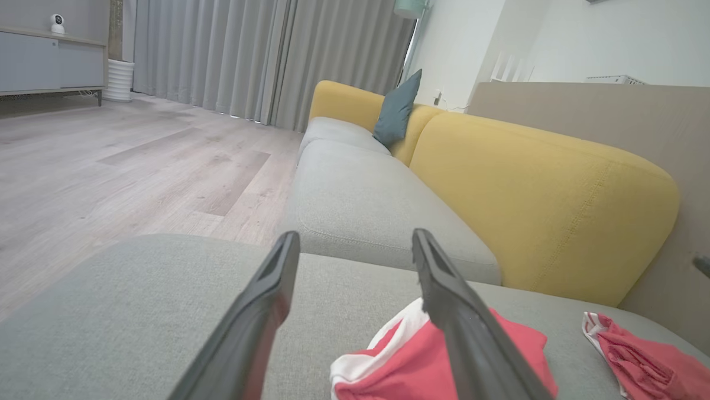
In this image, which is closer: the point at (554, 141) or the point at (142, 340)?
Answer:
the point at (142, 340)
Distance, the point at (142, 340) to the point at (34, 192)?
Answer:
128.0 cm
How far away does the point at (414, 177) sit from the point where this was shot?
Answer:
130.0 cm
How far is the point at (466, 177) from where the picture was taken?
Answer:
108.5 cm
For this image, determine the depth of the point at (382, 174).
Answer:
113.6 cm
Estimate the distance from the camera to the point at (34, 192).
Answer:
102.5 cm
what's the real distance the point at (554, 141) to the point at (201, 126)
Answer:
271.1 cm
